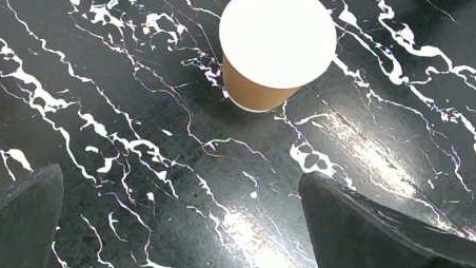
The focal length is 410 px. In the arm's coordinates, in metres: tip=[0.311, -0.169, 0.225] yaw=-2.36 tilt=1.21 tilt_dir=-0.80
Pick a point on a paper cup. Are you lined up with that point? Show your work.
Paper cup: pixel (277, 31)
Going straight down, the gripper lands at: (178, 235)
Error right in the picture ~ 0.070 m
Error up in the picture ~ 0.140 m
Picture right, in the arm's axes = (cos(yaw), sin(yaw)) = (cos(-2.36), sin(-2.36)) = (-0.710, -0.704)
Picture up, in the arm's axes = (-sin(yaw), cos(yaw)) = (0.704, -0.710)
Move = error right * picture right + error up * picture up = 0.070 * (-0.710, -0.704) + 0.140 * (0.704, -0.710) = (0.049, -0.149) m
New position = tip + move = (0.311, -0.169) + (0.049, -0.149) = (0.360, -0.318) m
Length of the move = sqrt(0.049**2 + (-0.149)**2) = 0.157 m
Lined up (within 0.02 m)? 0.157 >= 0.02, so no
